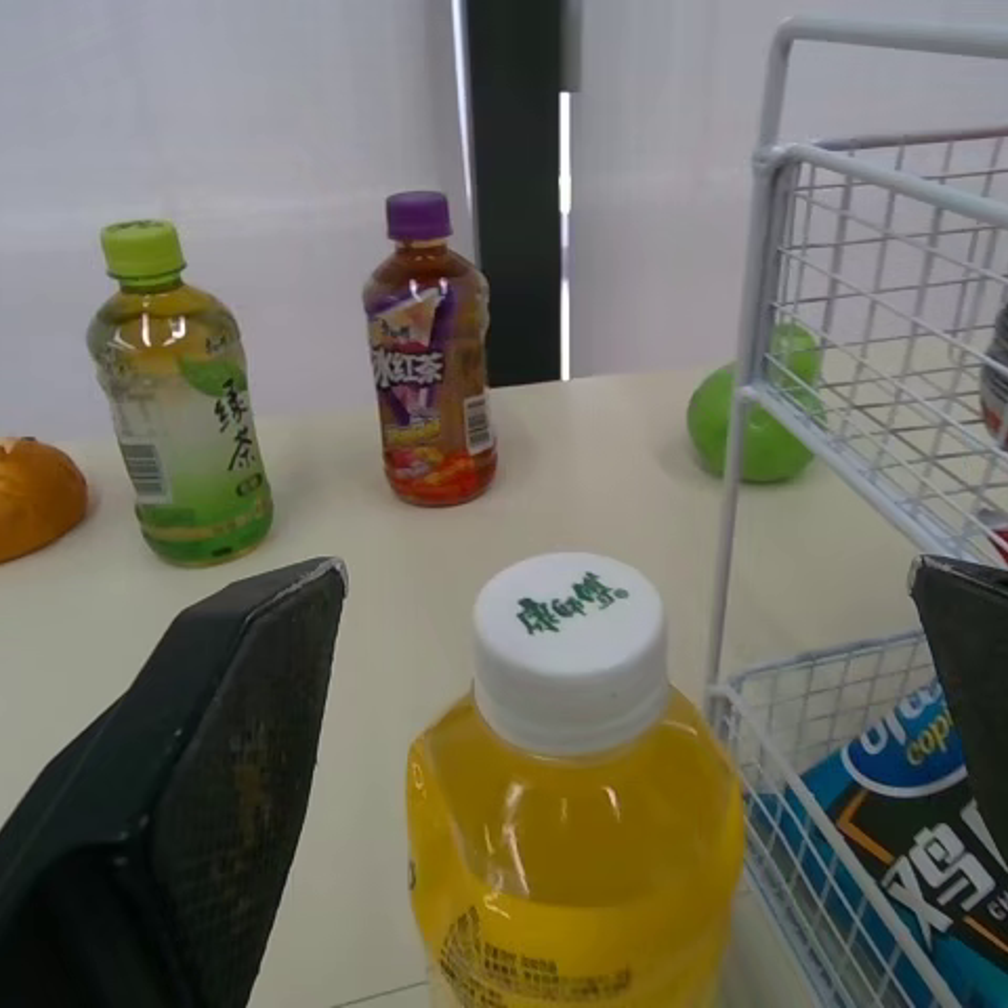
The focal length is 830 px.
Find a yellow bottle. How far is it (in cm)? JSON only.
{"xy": [572, 838], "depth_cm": 12.6}
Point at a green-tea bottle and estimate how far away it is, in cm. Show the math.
Pixel: (181, 400)
Edges: (129, 221), (228, 562)
Apparent span = √((228 - 129)² + (562 - 221)²) = 355 px
Real span ≈ 16.1 cm
Distance = focal length · real span / apparent span = 830 · 16.1 / 355 = 37.6 cm
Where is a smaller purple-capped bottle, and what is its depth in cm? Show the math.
Pixel: (427, 358)
Edges: (419, 191), (438, 507)
Apparent span = √((438 - 419)² + (507 - 191)²) = 317 px
Real span ≈ 16.1 cm
Distance = focal length · real span / apparent span = 830 · 16.1 / 317 = 42.2 cm
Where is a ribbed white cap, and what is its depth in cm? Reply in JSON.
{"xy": [568, 624], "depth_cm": 12.2}
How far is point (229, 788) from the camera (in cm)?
6.7
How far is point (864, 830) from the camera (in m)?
0.207
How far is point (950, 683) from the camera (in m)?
0.093
